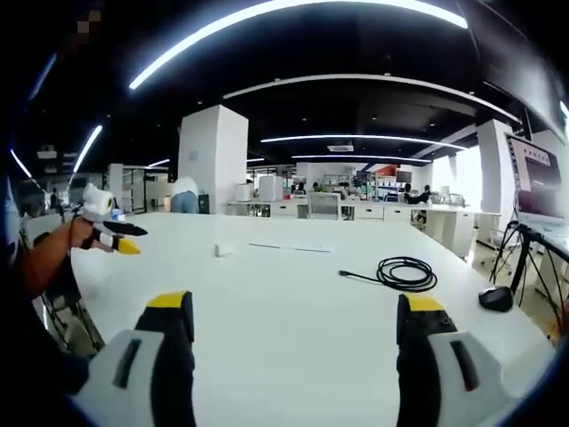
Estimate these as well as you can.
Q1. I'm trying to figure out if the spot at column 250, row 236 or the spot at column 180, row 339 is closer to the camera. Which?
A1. the spot at column 180, row 339

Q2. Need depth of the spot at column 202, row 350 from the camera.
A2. around 17.5 centimeters

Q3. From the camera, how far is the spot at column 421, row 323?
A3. around 6.5 centimeters

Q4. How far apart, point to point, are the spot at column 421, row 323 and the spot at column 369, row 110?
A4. around 431.7 centimeters

